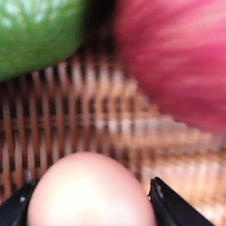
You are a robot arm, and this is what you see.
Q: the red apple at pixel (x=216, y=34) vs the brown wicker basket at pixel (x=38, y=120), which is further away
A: the brown wicker basket
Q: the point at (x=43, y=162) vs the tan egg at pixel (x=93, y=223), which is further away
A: the point at (x=43, y=162)
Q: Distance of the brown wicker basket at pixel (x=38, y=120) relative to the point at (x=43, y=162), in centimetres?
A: 1.8 cm
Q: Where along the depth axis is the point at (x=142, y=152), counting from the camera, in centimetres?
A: 13.7 cm
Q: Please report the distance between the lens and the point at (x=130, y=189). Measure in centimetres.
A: 10.5 cm
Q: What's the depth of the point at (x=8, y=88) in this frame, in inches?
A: 5.0 in
